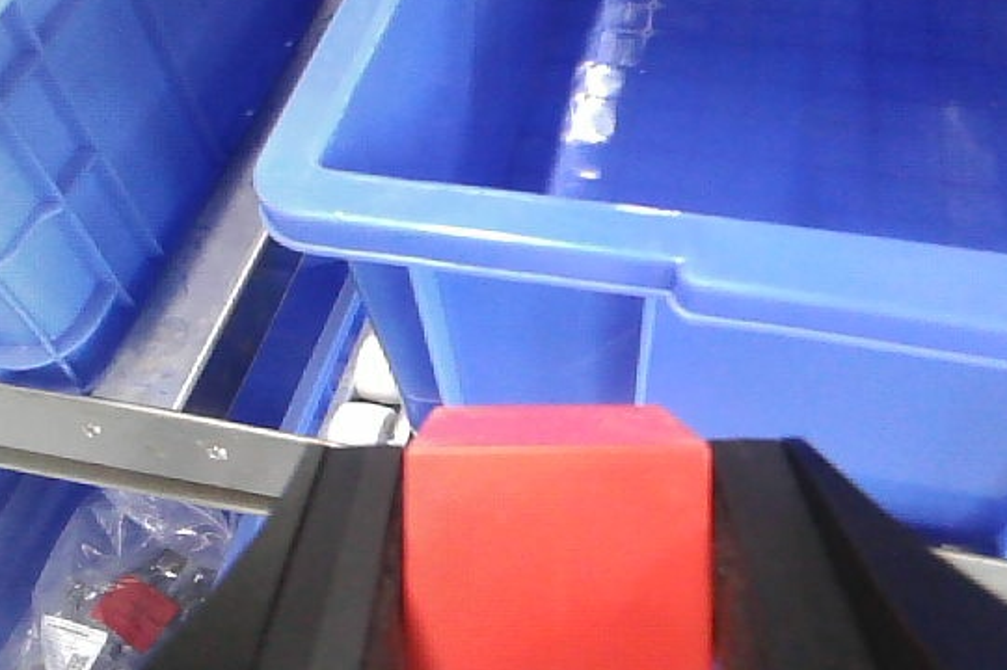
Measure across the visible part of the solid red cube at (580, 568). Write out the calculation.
Real size ≈ 3.3 cm
Edges: (402, 568), (711, 568)
Size in the image = 711 - 402 = 309 px
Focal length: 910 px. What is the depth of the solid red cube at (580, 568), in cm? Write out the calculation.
Distance from the camera = focal length × real size / size in the image = 910 × 3.3 / 309 = 9.7 cm
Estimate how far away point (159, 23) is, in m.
0.40
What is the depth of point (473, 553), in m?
0.10
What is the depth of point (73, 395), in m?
0.37
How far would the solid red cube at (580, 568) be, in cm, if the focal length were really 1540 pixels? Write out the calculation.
Distance from the camera = focal length × real size / size in the image = 1540 × 3.3 / 309 = 16.4 cm
